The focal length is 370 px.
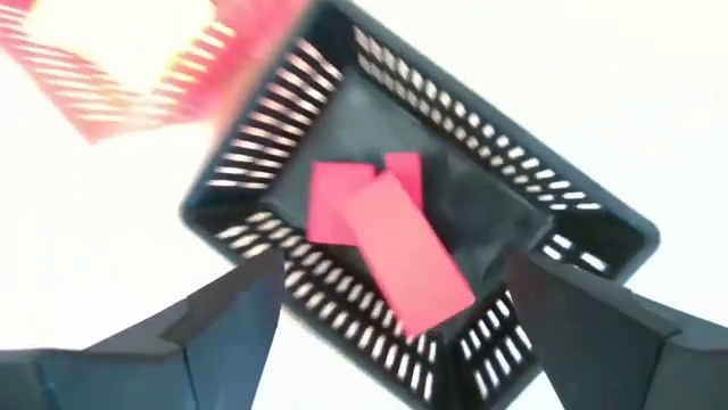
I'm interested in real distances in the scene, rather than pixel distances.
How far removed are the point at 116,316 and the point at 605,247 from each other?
26.4 cm

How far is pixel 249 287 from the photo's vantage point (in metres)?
0.081

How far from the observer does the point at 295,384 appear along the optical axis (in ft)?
0.687

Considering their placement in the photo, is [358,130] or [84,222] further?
[84,222]

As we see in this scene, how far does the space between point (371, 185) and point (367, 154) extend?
39 millimetres

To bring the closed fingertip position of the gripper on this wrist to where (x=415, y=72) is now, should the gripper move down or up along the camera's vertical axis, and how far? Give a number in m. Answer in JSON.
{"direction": "up", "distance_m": 0.066}

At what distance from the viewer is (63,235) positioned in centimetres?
22.3

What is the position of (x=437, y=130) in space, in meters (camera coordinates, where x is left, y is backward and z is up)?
(-0.036, -0.177, 0.035)

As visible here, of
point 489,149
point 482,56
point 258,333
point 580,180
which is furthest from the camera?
point 482,56

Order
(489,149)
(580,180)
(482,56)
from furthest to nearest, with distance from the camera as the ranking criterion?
(482,56), (489,149), (580,180)

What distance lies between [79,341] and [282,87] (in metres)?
0.215

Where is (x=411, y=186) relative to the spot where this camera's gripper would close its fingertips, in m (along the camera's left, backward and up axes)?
(-0.011, -0.054, 0.026)

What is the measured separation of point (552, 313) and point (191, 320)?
0.076m

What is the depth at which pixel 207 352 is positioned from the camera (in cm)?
6.4

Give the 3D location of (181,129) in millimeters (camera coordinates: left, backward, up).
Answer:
(101, -203, 41)

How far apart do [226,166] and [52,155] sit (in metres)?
0.146

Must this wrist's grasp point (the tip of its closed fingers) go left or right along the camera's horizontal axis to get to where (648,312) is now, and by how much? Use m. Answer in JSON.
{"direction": "right", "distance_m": 0.042}

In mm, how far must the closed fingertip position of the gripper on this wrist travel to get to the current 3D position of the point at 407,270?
38

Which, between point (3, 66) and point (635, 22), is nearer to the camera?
point (635, 22)

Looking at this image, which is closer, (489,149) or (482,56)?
(489,149)

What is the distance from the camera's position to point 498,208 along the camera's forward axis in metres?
0.181

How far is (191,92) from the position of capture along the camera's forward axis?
0.574 ft

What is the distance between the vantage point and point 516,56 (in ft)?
0.569

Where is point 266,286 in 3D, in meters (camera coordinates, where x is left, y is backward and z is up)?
(0.024, -0.092, -0.021)

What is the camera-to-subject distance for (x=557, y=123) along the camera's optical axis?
174 millimetres

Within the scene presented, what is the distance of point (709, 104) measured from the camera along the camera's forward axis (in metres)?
0.162

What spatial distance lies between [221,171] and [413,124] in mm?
93
